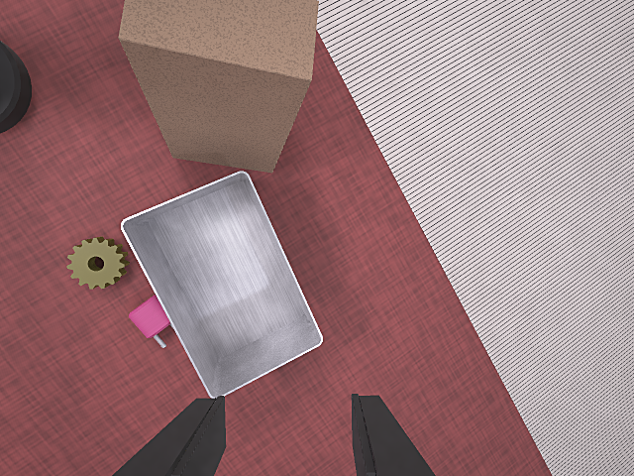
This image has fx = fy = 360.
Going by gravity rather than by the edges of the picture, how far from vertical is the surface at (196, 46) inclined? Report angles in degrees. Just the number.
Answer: 80
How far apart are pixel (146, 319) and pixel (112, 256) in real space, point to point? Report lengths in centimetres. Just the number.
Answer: 7
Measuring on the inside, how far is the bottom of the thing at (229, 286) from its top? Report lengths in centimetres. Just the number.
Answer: 8
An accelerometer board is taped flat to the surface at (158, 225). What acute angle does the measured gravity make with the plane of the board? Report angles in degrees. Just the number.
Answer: 90
